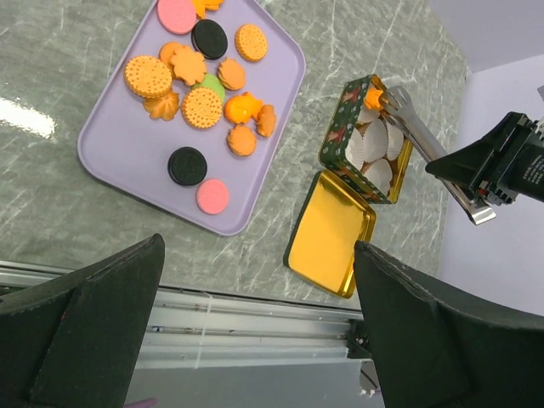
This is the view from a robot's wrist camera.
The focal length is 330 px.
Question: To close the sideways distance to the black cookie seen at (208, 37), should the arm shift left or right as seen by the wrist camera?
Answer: Left

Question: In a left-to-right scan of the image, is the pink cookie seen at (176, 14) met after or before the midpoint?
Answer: Before

